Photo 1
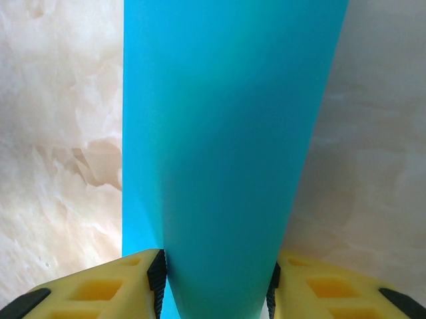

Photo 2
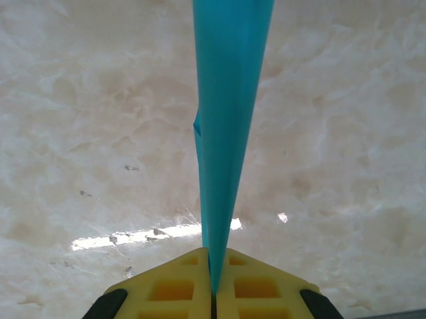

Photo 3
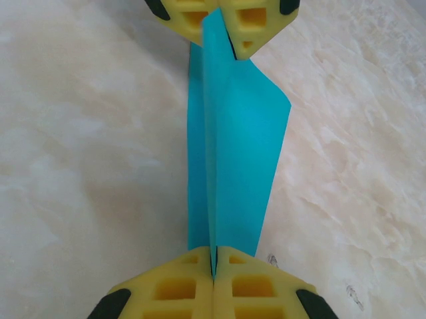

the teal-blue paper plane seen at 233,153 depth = 14.2cm
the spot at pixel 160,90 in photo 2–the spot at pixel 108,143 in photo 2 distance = 7.0cm
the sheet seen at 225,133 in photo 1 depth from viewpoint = 7.8cm
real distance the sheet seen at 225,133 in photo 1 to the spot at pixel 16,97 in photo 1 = 14.6cm
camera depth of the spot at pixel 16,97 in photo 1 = 15.5cm
